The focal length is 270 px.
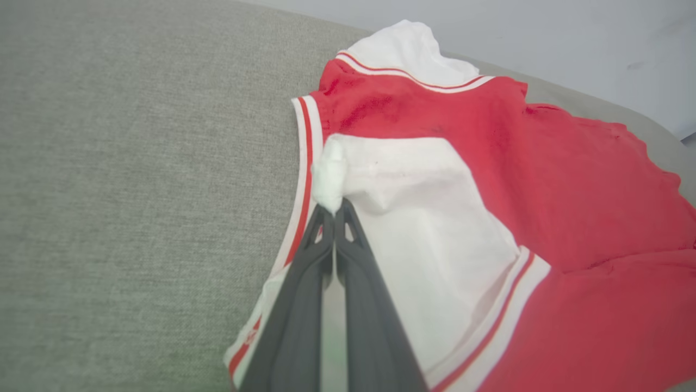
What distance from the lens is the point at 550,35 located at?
0.504m

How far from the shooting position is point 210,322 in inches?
4.34

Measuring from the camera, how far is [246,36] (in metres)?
0.235

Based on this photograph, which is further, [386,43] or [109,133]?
[386,43]

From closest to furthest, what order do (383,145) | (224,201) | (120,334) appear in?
(120,334) < (224,201) < (383,145)

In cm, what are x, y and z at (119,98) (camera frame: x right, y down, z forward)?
(-14.0, -5.4, 16.0)

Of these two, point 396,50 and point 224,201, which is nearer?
point 224,201

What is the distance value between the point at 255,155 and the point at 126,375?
0.374ft

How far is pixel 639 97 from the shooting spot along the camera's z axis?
25.31 inches

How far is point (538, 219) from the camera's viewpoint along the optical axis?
17.7cm

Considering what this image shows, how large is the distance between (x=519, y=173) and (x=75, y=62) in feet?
1.044

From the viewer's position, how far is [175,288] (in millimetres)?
113

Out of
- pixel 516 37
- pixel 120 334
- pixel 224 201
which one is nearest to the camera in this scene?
pixel 120 334

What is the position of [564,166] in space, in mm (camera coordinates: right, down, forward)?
(183, -17, 218)

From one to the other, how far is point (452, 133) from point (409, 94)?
4.5cm

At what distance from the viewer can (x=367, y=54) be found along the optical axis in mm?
238

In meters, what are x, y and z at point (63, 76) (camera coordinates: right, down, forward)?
(-0.181, -0.070, 0.160)

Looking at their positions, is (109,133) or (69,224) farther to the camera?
(109,133)

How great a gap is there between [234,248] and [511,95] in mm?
241

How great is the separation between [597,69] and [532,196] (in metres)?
0.642

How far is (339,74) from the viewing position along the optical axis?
20.1cm

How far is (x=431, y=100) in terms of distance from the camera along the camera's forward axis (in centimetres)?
22.2

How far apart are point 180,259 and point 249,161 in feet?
0.209
